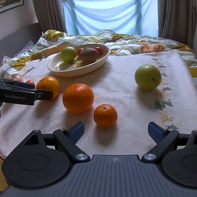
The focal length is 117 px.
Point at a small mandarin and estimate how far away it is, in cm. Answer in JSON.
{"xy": [105, 115], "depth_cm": 16.2}
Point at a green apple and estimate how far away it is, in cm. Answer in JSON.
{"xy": [148, 77], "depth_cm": 20.6}
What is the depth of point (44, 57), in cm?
90.1
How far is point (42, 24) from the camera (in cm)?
124.6
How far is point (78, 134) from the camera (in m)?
0.11
